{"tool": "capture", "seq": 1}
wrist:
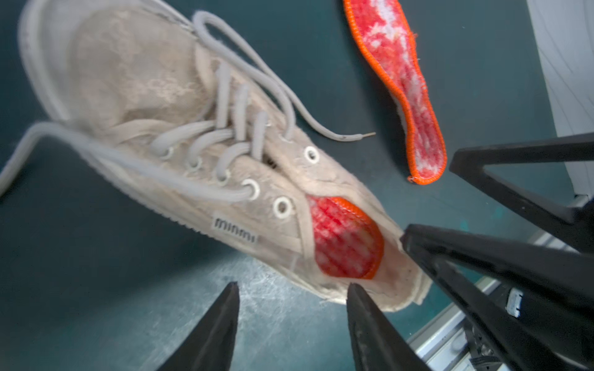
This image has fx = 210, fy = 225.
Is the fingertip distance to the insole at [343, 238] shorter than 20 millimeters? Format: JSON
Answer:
{"estimate": false}
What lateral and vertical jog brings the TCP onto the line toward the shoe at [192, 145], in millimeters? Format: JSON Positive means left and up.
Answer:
{"left_mm": 47, "up_mm": 59}
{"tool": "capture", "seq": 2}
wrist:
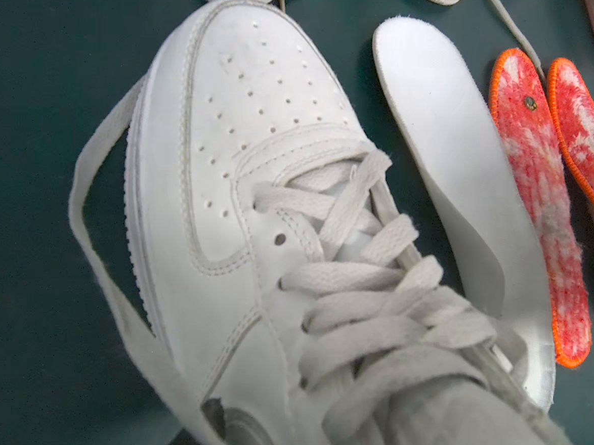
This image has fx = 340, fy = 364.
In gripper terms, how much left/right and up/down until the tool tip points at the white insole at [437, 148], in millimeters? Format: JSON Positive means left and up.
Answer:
{"left_mm": -61, "up_mm": 40}
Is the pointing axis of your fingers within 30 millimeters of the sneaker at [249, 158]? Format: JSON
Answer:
{"estimate": false}
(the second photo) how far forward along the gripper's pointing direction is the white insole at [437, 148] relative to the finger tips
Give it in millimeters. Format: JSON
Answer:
{"estimate_mm": 134}
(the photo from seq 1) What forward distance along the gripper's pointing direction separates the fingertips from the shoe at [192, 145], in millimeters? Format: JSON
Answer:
{"estimate_mm": 31}
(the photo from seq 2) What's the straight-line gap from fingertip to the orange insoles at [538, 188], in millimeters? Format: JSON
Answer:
{"estimate_mm": 230}
